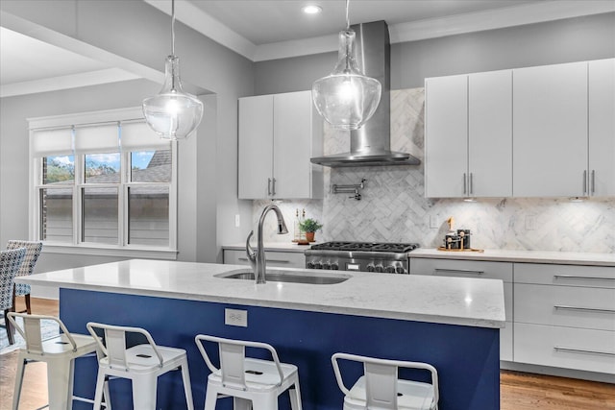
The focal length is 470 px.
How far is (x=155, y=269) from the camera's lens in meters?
2.94

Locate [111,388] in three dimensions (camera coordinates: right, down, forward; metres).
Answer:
(-1.09, 1.03, 2.64)

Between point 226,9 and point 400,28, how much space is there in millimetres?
1613

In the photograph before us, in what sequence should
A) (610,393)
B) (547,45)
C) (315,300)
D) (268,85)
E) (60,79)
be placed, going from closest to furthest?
1. (315,300)
2. (610,393)
3. (547,45)
4. (268,85)
5. (60,79)

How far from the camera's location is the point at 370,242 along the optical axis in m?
4.64

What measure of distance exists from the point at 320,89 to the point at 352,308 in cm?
112

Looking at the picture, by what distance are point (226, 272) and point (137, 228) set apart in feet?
10.8

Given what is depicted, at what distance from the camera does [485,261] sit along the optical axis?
367 centimetres

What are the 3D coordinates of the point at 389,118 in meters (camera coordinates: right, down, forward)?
(0.77, -0.81, 4.45)

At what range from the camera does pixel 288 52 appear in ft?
16.2

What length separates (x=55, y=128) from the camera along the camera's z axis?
6.15 m

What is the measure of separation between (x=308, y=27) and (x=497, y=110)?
1898 millimetres

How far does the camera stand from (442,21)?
430 cm

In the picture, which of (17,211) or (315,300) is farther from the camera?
(17,211)

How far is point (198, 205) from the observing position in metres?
4.58

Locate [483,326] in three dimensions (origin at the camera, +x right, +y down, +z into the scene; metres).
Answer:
(0.64, 0.45, 1.73)

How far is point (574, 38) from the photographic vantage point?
3938 millimetres

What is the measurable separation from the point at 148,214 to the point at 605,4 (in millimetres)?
4995

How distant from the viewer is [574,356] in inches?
134

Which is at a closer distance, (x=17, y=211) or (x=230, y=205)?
(x=230, y=205)

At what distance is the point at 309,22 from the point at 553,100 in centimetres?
220

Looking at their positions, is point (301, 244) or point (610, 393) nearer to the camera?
point (610, 393)

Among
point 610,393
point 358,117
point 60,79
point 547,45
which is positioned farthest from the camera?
point 60,79
